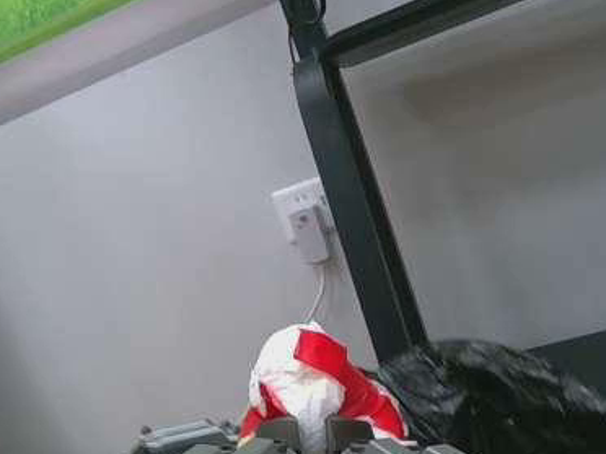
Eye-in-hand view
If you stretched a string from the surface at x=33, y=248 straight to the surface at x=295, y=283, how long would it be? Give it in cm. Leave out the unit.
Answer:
45.5
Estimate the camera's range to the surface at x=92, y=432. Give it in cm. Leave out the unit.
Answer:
113.1
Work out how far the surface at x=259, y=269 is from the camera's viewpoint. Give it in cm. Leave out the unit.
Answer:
102.3
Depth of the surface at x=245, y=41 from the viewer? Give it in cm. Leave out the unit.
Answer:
95.5
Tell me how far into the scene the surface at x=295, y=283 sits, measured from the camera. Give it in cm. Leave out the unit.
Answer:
101.9
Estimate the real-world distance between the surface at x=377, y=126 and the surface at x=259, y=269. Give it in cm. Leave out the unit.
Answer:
28.7
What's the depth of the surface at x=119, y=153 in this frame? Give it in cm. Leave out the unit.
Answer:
101.5
